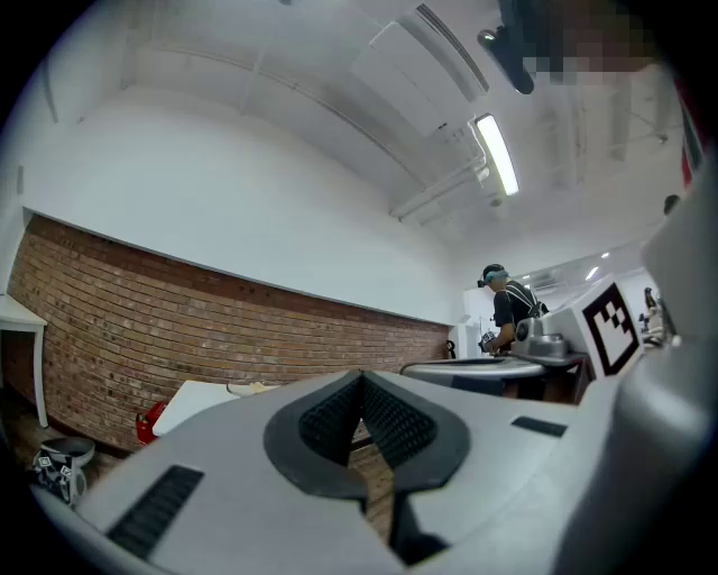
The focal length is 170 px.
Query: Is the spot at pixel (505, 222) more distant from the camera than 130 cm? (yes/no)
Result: yes
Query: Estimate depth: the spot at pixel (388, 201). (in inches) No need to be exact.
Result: 91 in
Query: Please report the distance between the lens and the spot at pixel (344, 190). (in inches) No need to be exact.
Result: 70 in
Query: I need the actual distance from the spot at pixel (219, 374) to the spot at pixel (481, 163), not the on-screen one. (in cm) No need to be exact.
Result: 296 cm
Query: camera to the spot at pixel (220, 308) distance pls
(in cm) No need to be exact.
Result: 95 cm
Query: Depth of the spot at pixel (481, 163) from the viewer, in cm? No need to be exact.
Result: 134 cm
